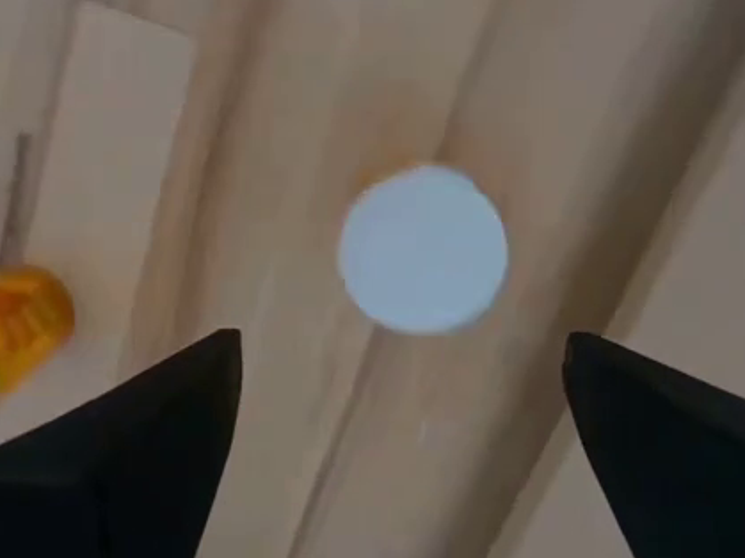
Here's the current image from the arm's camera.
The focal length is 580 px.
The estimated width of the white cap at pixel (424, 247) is 2 inches.
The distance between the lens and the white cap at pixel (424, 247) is 6 inches.
